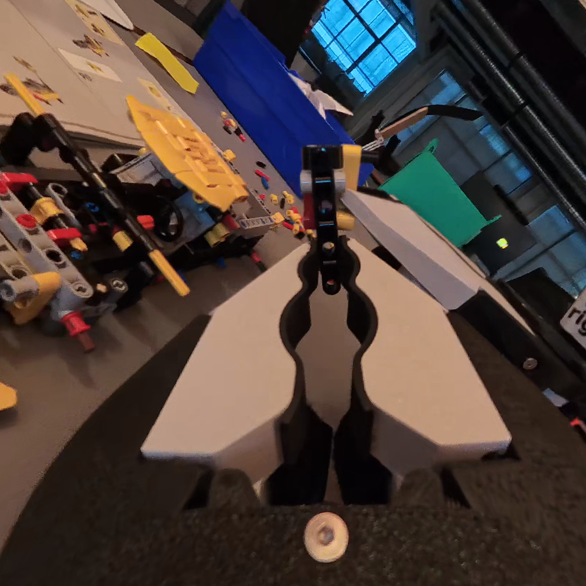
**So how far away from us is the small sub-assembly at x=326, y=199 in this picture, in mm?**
137 millimeters, roughly.

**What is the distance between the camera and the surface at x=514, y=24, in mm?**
Around 4236 millimeters.

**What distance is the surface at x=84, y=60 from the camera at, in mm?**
It's 318 millimeters away.

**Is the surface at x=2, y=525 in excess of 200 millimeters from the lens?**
No

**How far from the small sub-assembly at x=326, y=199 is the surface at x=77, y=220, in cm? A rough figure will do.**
Somewhere around 11 centimeters.

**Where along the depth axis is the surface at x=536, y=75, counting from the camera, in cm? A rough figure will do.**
I'd estimate 446 centimeters.

